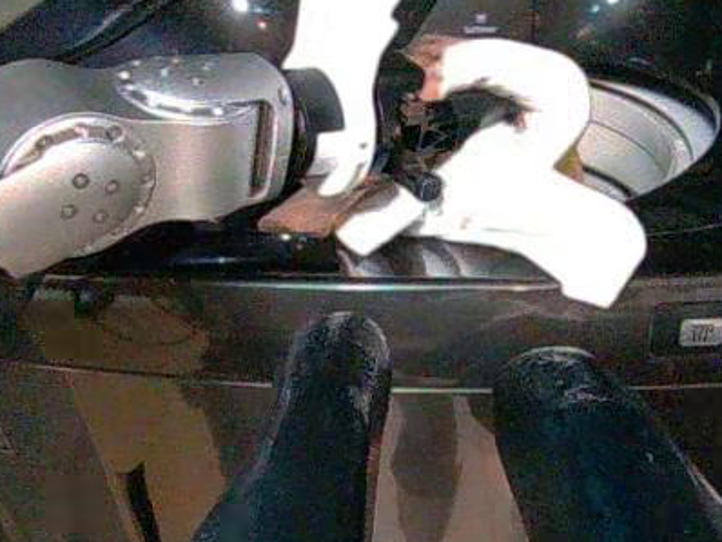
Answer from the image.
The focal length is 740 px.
<question>The spot at (697, 133) closer than 820 mm to the lens?</question>
<answer>Yes.</answer>
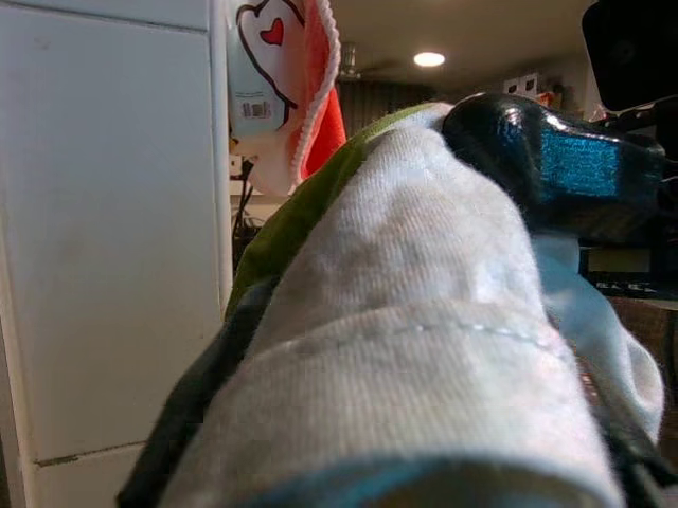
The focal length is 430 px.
<question>The spot at (148, 115) closer than 120 mm to the lens?</question>
<answer>No.</answer>
